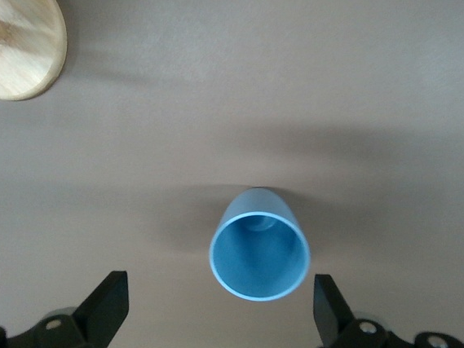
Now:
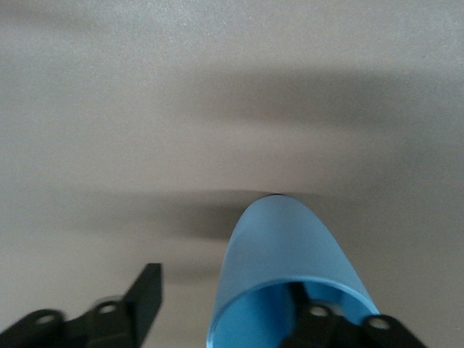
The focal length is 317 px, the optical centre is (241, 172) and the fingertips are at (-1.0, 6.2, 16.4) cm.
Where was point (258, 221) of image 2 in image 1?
[244, 198]
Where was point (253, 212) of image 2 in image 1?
[242, 196]
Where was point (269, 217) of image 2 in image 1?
[250, 196]
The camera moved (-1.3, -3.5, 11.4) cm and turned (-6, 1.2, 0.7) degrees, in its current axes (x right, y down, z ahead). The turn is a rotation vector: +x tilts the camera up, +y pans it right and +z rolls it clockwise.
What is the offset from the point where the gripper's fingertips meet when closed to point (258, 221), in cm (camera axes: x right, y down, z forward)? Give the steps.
Match in image 1: (244, 198)
Lens distortion: small
Corrected for the turn = (244, 198) rotated by (6, -1.2, -0.7) degrees = (237, 165)
Parallax in y = 165 - 221 = -56 px
Pixels from centre = 165 - 172 = -7 px
Depth = (focal length * move down - pixels from centre * move ahead) / parallax = (317 * (-3.5) - (-7) * 11.4) / (-56) = (-1109.5 - (-79.8)) / (-56) = -1029.7 / (-56) = 18.4 cm
Right of the camera = (x - centre x) * depth / focal length = (258 - 241) * 18.4 / 317 = 1.0 cm
Down from the camera = (y - centre y) * depth / focal length = (221 - 172) * 18.4 / 317 = 2.8 cm
From the fingertips = (right, down, depth) - fingertips = (1.0, 2.8, 18.4) - (-1.0, 6.2, 16.4) = (2.0, -3.4, 2.0) cm
Between the fingers? no
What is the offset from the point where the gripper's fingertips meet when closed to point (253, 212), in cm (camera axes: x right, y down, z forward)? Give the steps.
Match in image 1: (242, 196)
Lens distortion: small
Corrected for the turn = (242, 196) rotated by (6, -1.2, -0.7) degrees = (235, 163)
Parallax in y = 163 - 212 = -49 px
Pixels from centre = 163 - 172 = -9 px
Depth = (focal length * move down - pixels from centre * move ahead) / parallax = (317 * (-3.5) - (-9) * 11.4) / (-49) = (-1109.5 - (-102.6)) / (-49) = -1006.9 / (-49) = 20.5 cm
Right of the camera = (x - centre x) * depth / focal length = (253 - 241) * 20.5 / 317 = 0.8 cm
Down from the camera = (y - centre y) * depth / focal length = (212 - 172) * 20.5 / 317 = 2.6 cm
From the fingertips = (right, down, depth) - fingertips = (0.8, 2.6, 20.5) - (-1.0, 6.2, 16.4) = (1.8, -3.6, 4.1) cm
Between the fingers? no
